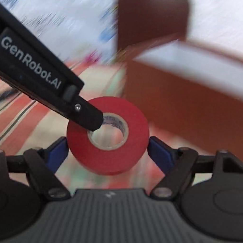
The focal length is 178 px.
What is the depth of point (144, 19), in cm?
43.2
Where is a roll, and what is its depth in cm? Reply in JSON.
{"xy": [108, 153], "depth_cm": 12.0}
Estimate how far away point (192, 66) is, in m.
0.347
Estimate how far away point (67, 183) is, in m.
0.169
